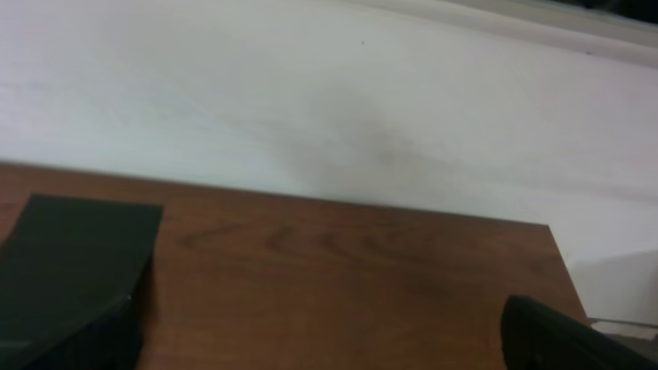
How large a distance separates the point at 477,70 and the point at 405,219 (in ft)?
0.991

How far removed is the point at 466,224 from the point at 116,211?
0.623 meters

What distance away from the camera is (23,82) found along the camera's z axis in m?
0.496

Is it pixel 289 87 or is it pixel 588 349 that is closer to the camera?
pixel 588 349

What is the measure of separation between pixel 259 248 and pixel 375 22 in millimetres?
376

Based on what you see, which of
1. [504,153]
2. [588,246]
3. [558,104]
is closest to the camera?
[558,104]

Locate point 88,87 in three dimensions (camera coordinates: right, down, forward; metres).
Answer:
(-0.335, -0.136, 0.504)

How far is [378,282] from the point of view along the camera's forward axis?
614 millimetres

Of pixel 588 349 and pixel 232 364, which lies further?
pixel 232 364

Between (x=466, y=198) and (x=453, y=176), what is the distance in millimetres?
72

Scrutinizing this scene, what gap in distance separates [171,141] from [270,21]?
0.262 metres

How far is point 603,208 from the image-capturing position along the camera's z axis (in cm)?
73.5

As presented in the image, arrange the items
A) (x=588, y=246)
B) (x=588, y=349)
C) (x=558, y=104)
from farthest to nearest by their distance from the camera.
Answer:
1. (x=588, y=246)
2. (x=558, y=104)
3. (x=588, y=349)

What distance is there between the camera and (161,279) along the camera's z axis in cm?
53.9

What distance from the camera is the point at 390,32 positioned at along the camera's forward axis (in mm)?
455

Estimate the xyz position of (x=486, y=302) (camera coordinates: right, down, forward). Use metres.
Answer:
(0.266, 0.198, 0.637)

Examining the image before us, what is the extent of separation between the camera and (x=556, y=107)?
1.800ft

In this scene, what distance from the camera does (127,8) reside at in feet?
1.397

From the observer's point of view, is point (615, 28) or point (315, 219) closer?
point (615, 28)

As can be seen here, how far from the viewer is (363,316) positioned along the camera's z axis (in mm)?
575

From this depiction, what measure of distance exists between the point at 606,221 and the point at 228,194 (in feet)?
2.464

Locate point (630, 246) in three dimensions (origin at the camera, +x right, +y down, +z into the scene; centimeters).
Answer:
(66.7, 13.5, 84.4)

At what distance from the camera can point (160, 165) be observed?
0.623 meters
